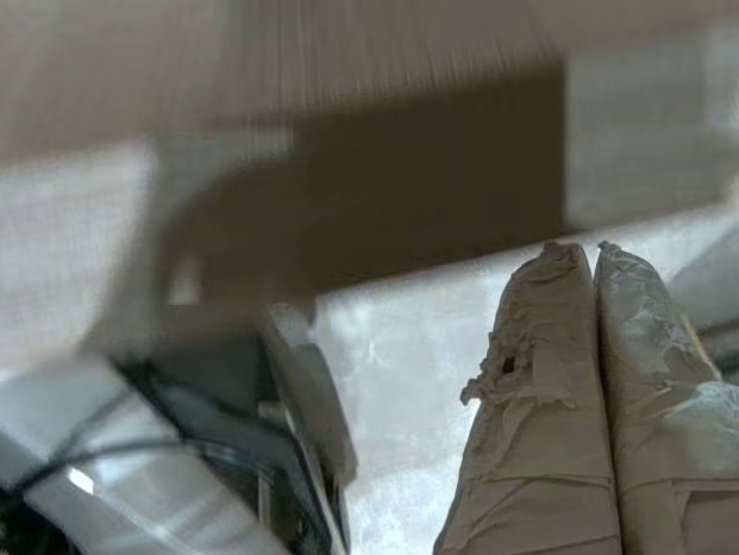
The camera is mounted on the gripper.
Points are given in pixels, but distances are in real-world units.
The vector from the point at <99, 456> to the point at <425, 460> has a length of 51 centimeters.
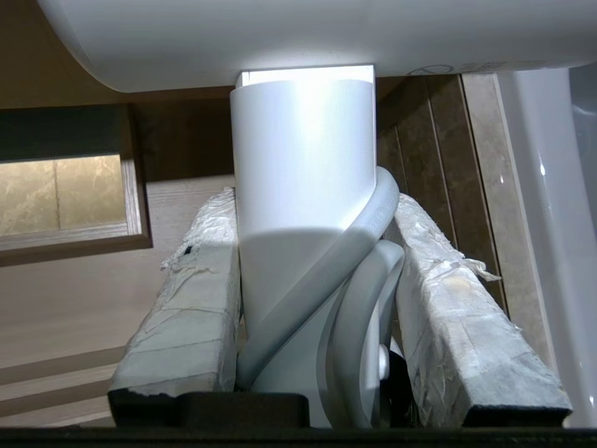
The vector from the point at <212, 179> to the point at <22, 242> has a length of 31 centimeters.
